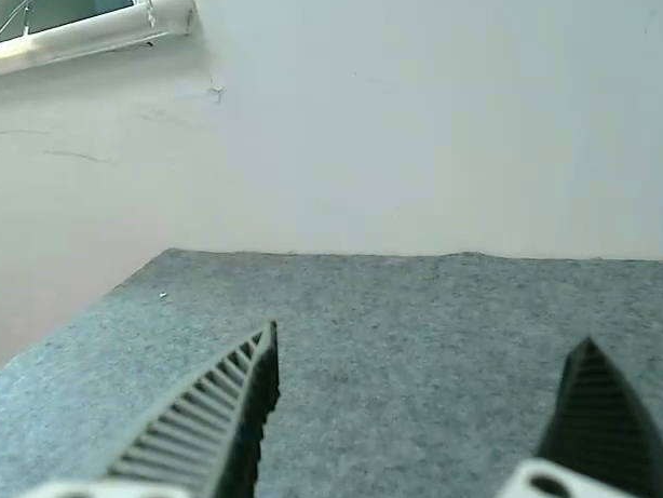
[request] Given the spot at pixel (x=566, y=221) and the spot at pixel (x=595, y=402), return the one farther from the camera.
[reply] the spot at pixel (x=566, y=221)
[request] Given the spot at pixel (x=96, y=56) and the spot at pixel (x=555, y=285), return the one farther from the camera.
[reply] the spot at pixel (x=96, y=56)
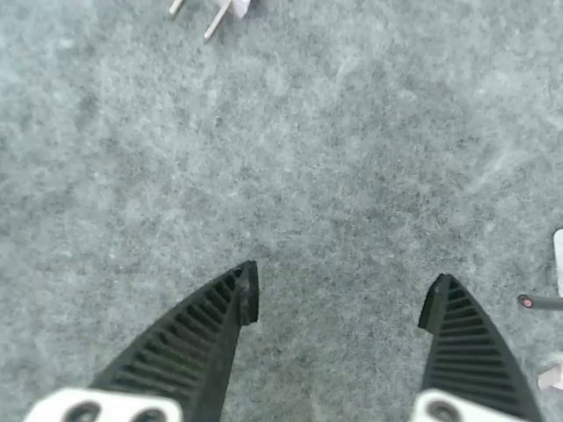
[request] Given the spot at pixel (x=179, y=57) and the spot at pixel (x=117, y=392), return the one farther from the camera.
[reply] the spot at pixel (x=179, y=57)
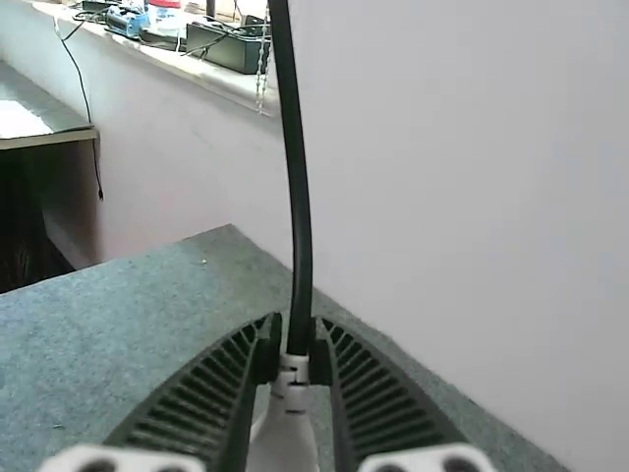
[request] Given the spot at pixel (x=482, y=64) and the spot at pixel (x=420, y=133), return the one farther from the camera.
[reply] the spot at pixel (x=420, y=133)
